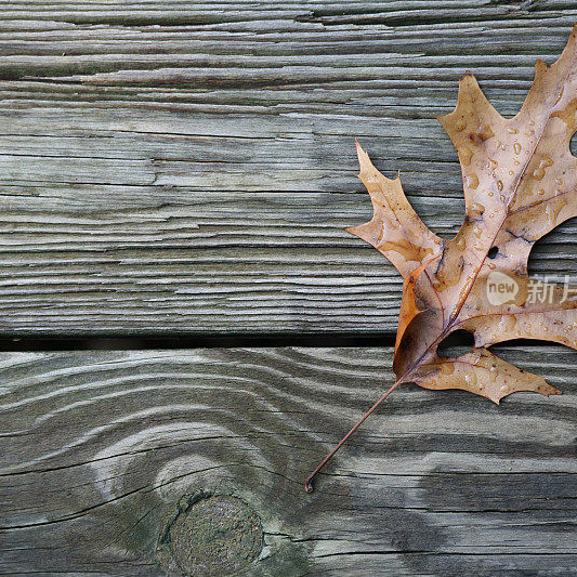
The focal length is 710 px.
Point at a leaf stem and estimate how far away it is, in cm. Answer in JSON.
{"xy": [348, 435], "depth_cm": 23.5}
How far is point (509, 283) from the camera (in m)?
0.234
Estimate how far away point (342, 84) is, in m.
0.254
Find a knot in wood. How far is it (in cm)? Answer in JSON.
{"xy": [210, 536], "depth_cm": 24.0}
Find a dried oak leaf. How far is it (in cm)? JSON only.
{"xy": [505, 236], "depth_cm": 23.3}
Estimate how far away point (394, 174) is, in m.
0.251
